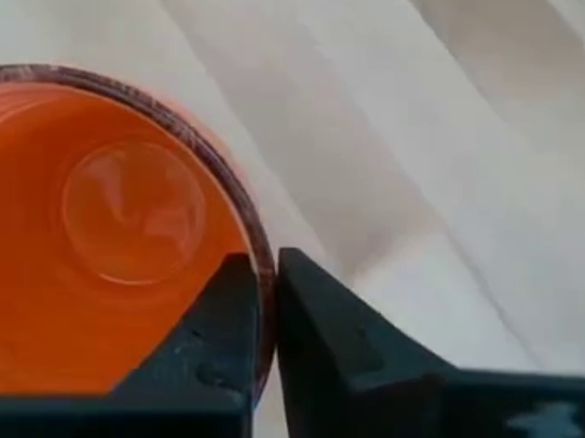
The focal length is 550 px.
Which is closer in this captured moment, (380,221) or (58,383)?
(58,383)

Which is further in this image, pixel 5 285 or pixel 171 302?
pixel 171 302

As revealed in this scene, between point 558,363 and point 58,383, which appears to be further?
point 558,363

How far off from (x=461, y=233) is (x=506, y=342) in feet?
0.150

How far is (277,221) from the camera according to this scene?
239 mm

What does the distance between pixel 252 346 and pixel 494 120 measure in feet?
0.667

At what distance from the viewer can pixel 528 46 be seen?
0.245 metres

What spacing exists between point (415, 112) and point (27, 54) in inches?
7.23

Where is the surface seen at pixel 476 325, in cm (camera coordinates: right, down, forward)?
(7.2, 4.2, 23.5)

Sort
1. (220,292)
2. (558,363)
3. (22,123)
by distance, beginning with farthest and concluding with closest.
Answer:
(558,363) > (22,123) > (220,292)

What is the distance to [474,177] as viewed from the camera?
241mm

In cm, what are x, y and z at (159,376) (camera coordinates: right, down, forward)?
(-1.5, 1.7, 6.0)

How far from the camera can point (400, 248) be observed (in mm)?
238

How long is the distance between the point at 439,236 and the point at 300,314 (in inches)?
6.63

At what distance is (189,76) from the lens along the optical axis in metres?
0.244

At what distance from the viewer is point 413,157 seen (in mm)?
241

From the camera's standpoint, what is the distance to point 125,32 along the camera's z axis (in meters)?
0.246

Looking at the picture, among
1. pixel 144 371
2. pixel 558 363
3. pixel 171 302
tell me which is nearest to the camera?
pixel 144 371

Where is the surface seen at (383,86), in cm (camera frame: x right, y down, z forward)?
(3.9, -5.8, 24.4)

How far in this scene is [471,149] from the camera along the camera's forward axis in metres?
0.242

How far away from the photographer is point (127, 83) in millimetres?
244

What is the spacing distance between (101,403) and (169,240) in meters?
0.133

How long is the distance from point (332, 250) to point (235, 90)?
8.3 cm
